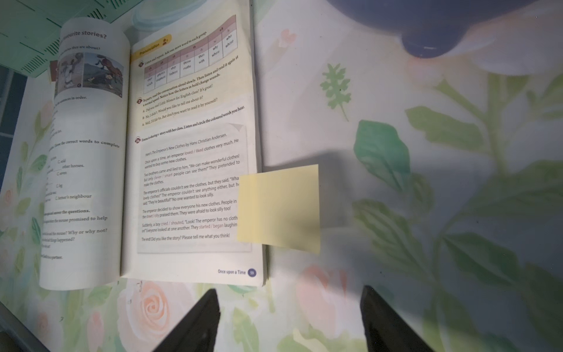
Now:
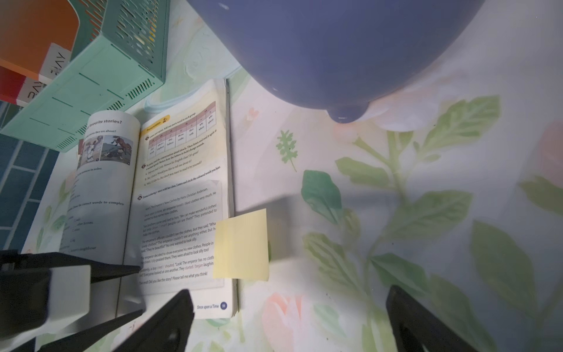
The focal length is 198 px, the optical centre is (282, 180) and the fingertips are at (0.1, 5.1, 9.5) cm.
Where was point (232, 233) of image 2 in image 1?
[261, 192]
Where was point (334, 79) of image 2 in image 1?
out of view
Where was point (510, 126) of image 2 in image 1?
out of view
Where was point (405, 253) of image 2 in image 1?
[493, 235]
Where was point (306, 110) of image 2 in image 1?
[368, 36]
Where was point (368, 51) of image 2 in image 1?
out of view
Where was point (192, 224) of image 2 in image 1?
[207, 177]
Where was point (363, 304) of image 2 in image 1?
[428, 288]
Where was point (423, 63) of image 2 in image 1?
out of view
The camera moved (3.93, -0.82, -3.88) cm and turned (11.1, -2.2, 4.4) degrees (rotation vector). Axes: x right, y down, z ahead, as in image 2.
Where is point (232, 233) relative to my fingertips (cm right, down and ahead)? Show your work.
Match in image 1: (261, 192)
Lens distortion: small
Corrected for the turn = (261, 192) rotated by (-11.1, 2.2, -4.4) degrees = (271, 233)
Disparity in x = 271 - 232 = 39 px
Pixels from centre = 271 - 282 = -11 px
Depth = (focal length · move right - pixels from centre · move ahead) / disparity = (198 · 3.93 - (-11) · (-3.88)) / 39 = (778.14 - 42.68) / 39 = 735.46 / 39 = 18.9 cm
Right of the camera ≈ -4.7 cm
Down from the camera ≈ 4.7 cm
From the fingertips = (right, down, depth) - fingertips = (-4.7, 4.7, 18.9) - (0.1, 5.1, 9.5) = (-4.8, -0.4, 9.4) cm
Is that point where the fingertips would close? no
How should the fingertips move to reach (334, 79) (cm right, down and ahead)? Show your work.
Match in image 1: out of view, so can't triangulate
Depth ≈ 11.7 cm
Right of the camera ≈ 3.1 cm
Down from the camera ≈ -5.6 cm
From the fingertips = (right, down, depth) - fingertips = (3.1, -5.6, 11.7) - (0.1, 5.1, 9.5) = (3.0, -10.7, 2.2) cm
Is that point where the fingertips would close? no
